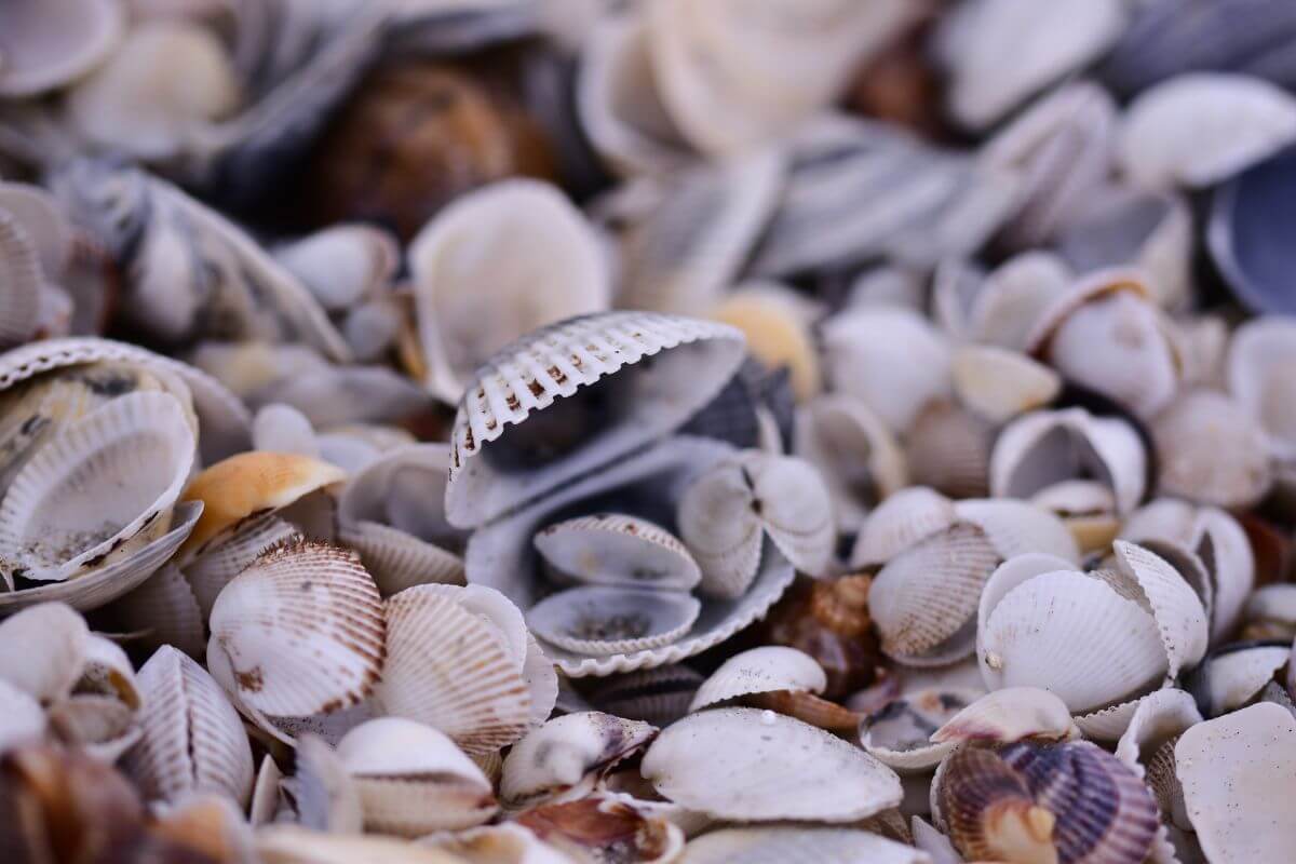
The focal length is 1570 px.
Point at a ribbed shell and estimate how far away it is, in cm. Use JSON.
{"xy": [300, 631], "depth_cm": 15.6}
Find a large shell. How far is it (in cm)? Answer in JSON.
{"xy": [578, 403], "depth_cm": 19.3}
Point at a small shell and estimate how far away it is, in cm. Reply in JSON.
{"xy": [765, 768], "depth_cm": 15.7}
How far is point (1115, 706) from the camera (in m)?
0.169
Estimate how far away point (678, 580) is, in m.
0.185
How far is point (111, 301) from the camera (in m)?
0.206
